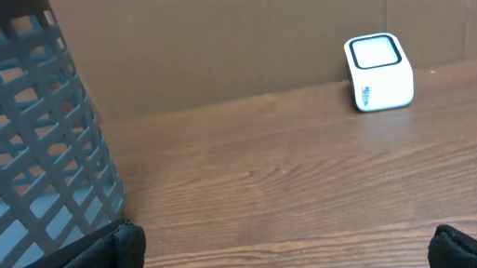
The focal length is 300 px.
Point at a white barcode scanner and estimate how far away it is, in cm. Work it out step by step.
Position in the image: (380, 70)
Edges: (351, 77), (410, 65)
Size in pixels = sqrt((410 - 351)^2 + (77 - 65)^2) = 60 px
Actual size: about 9.0 cm
Depth = focal length * actual size / size in pixels = 300 * 9.0 / 60 = 45.0 cm
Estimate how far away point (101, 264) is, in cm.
7.7
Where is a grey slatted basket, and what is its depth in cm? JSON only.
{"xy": [54, 189], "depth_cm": 24.1}
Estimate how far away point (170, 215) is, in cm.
36.5
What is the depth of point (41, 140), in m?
0.23
